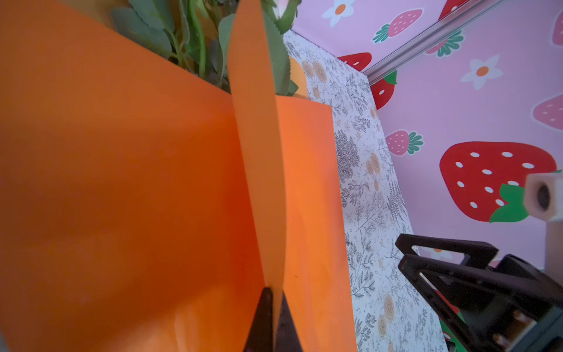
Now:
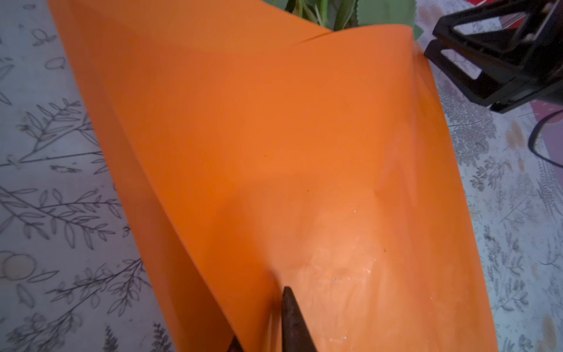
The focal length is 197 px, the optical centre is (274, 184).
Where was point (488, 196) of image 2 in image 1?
[350, 210]
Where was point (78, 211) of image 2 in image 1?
out of view
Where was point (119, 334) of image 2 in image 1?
out of view
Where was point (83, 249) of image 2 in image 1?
out of view
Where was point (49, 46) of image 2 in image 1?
out of view
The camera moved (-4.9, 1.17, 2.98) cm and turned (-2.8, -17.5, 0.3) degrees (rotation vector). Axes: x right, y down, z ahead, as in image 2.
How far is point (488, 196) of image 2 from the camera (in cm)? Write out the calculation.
Same point in image 1: (350, 210)
Lens distortion: small
Without the rotation = (350, 210) rotated by (2.8, 17.5, -0.3) degrees = (431, 204)
Shift in x = 431 - 488 = -57 px
Pixels from centre = 431 - 274 = 157 px
Depth = (focal length * move right - pixels from centre * move ahead) / shift = (197 * (-4.9) - 157 * 2.98) / (-57) = (-965.3 - 467.86) / (-57) = -1433.16 / (-57) = 25.1 cm
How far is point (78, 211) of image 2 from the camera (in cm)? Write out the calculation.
Same point in image 1: out of view, so can't triangulate
Estimated depth ≈ 8.8 cm
